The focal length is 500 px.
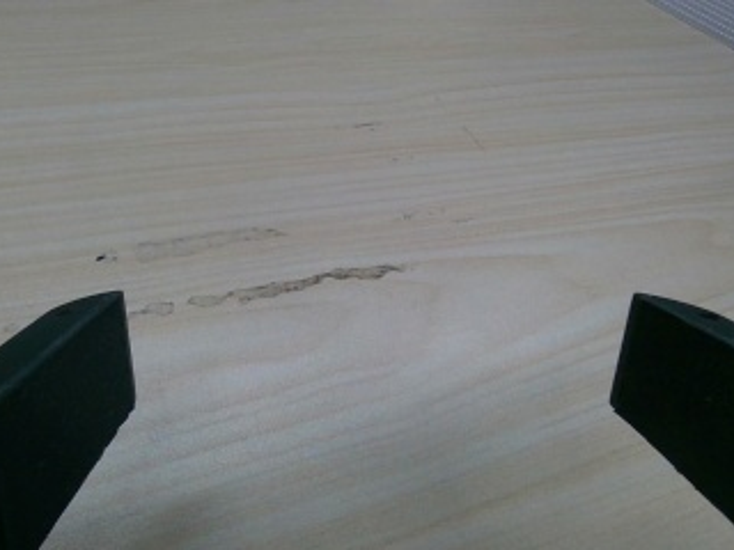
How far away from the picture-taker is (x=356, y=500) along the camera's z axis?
11.5 cm

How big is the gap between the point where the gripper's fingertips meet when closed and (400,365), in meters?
0.033

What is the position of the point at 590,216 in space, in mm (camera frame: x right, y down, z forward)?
(85, -22, 197)

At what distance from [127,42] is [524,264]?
0.713 ft

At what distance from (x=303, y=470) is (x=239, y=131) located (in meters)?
0.141

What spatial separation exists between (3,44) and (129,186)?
0.424ft

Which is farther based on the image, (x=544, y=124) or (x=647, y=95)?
(x=647, y=95)

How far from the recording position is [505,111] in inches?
9.56

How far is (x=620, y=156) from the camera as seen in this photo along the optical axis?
0.753 ft

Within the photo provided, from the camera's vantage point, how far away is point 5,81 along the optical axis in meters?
0.204

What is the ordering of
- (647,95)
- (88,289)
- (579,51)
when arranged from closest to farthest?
1. (88,289)
2. (647,95)
3. (579,51)

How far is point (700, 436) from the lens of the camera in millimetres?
72

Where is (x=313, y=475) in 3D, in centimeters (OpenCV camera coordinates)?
(-1.3, 4.7, 11.7)

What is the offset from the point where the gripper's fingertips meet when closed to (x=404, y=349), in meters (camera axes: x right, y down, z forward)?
(0.010, 0.014, 0.030)

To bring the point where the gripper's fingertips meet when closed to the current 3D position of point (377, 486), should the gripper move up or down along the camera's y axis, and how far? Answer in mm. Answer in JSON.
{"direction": "down", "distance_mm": 42}

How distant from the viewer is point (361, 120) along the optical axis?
8.70 inches

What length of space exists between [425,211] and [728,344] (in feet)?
0.409

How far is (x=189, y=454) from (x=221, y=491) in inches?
0.47

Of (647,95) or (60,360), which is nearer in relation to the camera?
(60,360)

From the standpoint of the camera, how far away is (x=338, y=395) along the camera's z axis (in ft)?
0.431

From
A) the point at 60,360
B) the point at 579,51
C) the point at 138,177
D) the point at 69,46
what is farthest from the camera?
the point at 579,51

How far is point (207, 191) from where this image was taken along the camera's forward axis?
17.6cm

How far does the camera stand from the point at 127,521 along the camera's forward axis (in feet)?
0.339

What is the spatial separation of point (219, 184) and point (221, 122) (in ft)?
0.133

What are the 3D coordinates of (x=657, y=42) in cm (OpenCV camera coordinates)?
(18.1, -14.6, 32.5)

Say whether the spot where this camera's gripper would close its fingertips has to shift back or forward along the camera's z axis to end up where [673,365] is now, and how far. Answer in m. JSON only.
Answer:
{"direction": "back", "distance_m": 0.037}

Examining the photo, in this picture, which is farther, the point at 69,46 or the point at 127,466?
the point at 69,46
